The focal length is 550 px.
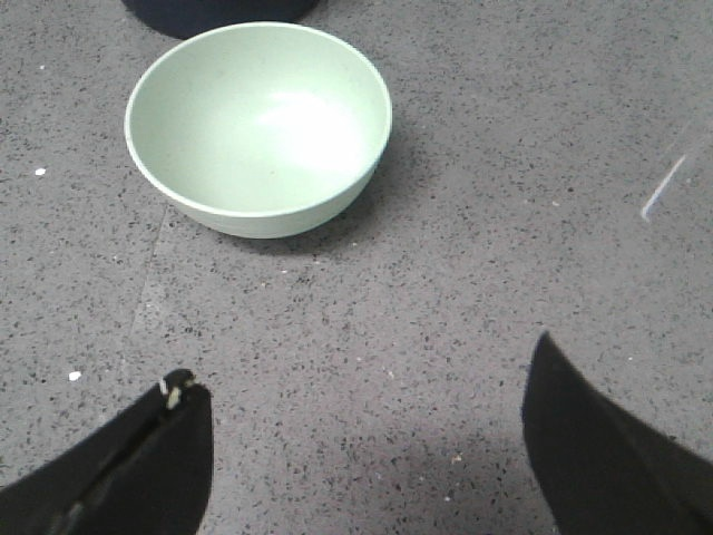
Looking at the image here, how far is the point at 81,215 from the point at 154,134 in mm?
67

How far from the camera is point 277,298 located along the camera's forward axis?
28.6 cm

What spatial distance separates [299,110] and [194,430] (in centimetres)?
26.4

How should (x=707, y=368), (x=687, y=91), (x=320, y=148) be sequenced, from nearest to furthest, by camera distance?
1. (x=707, y=368)
2. (x=320, y=148)
3. (x=687, y=91)

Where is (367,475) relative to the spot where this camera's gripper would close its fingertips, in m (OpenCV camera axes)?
(0.003, 0.066, 0.128)

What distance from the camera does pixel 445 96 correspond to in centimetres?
36.2

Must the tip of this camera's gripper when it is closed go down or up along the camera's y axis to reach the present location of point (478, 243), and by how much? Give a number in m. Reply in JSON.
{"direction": "up", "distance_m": 0.038}

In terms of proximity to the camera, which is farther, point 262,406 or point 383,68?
point 383,68

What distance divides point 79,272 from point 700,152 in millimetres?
369

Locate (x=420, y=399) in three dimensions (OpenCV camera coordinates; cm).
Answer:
(3.2, 6.9, 26.1)

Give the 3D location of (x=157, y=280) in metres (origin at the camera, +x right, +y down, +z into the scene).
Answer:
(-0.103, 0.014, 0.290)

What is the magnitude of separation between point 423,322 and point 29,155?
0.25m

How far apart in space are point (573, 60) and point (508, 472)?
0.917 feet

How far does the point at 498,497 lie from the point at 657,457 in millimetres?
183

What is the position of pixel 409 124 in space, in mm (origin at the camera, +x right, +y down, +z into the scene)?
(36, -83, 351)

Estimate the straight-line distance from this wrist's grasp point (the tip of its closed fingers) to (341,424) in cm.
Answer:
14.6

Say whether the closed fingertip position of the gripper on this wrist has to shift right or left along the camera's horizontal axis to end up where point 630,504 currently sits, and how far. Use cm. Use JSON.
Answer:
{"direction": "right", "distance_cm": 3.4}

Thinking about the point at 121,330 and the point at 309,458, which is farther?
the point at 121,330

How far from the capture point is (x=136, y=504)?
0.08 m

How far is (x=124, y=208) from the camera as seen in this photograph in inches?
12.31

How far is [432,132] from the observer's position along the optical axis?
13.67 inches

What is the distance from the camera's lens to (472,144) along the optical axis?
0.34m

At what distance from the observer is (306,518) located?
235 mm

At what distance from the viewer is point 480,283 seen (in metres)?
0.29

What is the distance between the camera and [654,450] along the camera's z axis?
7.8cm

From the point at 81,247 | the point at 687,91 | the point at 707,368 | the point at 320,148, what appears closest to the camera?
the point at 707,368

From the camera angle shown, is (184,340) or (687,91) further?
(687,91)
